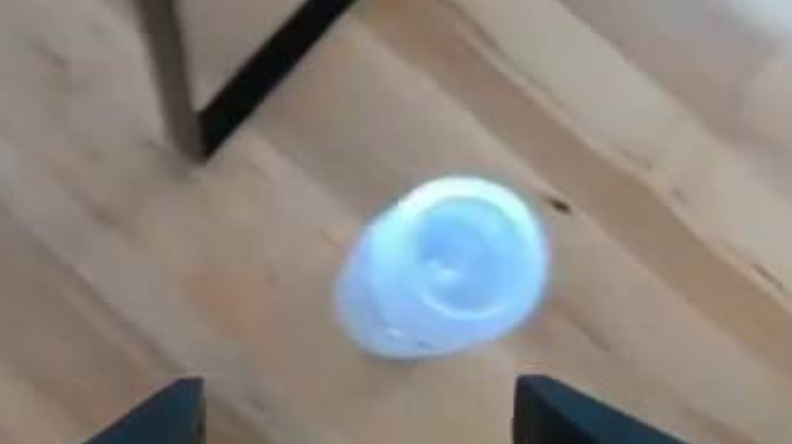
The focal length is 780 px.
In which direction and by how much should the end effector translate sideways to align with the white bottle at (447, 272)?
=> 0.7 in right
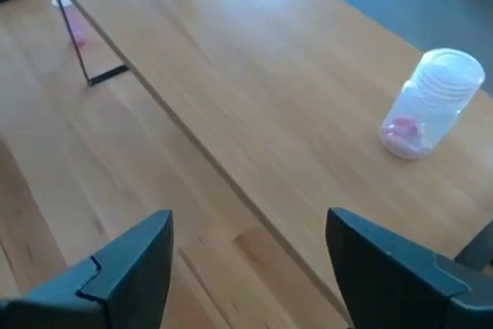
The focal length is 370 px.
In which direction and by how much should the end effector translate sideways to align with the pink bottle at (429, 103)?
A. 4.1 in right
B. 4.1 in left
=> A. 4.1 in right
